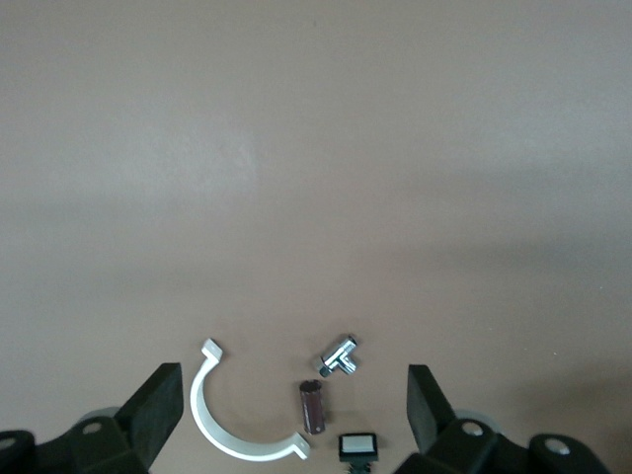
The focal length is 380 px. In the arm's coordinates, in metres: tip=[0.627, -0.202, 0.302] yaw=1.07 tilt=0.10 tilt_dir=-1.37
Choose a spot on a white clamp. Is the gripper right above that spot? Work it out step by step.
White clamp: at (244, 449)
Going straight down, the gripper lands at: (329, 253)
Error right in the picture ≈ -0.120 m
Error up in the picture ≈ -0.268 m
Picture right, in the arm's axes = (cos(yaw), sin(yaw)) = (cos(1.07), sin(1.07)) = (0.480, 0.877)
Picture up, in the arm's axes = (-sin(yaw), cos(yaw)) = (-0.877, 0.480)
Move = error right × picture right + error up × picture up = -0.120 × (0.480, 0.877) + (-0.268) × (-0.877, 0.480) = (0.177, -0.234) m
Target = tip + move = (0.627, -0.202) + (0.177, -0.234) = (0.804, -0.436) m
Distance to move = √(0.177² + (-0.234)²) = 0.293 m
Lined up (within 0.02 m)? 0.293 ≥ 0.02, so no
